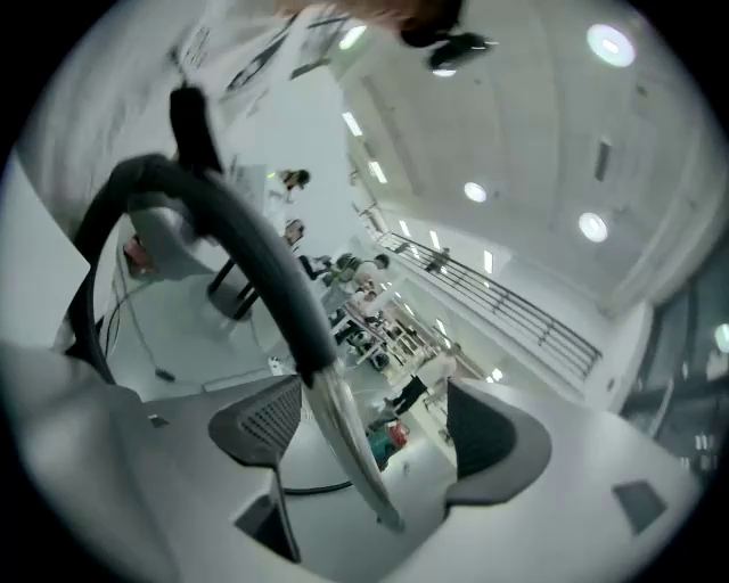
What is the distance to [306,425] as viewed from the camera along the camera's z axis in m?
1.225

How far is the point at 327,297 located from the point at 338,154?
3.440m

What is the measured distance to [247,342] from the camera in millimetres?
1441

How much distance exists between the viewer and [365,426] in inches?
71.51

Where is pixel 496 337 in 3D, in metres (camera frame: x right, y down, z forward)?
(2.723, 0.927, 3.142)

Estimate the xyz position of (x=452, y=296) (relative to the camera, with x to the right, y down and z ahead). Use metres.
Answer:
(2.124, 0.059, 4.102)

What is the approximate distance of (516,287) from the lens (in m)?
3.616

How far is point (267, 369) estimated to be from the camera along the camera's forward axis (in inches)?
54.89

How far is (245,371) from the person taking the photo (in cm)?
116.9

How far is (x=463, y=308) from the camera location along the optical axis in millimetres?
3866

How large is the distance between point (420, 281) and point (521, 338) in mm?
2935

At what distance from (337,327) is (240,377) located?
5.156 feet

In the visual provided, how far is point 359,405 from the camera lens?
2.134m

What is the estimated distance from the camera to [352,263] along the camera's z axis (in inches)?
99.40

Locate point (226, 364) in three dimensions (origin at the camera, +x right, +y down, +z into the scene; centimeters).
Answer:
(-110.4, 54.8, 105.5)

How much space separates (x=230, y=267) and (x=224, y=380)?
3.508 feet
